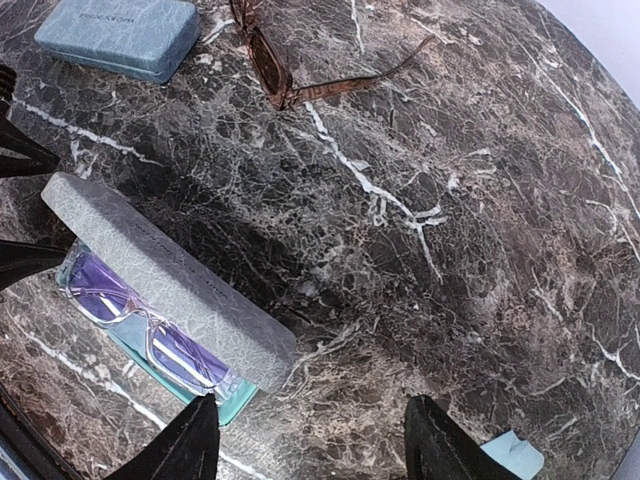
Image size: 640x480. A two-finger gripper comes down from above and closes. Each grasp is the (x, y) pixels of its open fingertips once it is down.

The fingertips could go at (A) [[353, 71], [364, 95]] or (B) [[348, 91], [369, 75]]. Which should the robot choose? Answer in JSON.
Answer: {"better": "A", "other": "finger_hits_object"}

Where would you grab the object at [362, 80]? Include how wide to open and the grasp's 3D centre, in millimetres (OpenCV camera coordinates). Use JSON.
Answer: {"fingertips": [[352, 68], [366, 98]], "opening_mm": 30, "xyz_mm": [38, -124, 250]}

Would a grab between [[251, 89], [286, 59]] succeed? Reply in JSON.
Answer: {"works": true}

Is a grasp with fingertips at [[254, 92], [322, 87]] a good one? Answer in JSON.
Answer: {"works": true}

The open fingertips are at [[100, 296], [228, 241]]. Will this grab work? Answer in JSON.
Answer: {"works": true}

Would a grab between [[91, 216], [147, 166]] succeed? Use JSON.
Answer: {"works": false, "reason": "finger_hits_object"}

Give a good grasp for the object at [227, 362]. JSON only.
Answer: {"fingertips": [[143, 306], [190, 240]]}

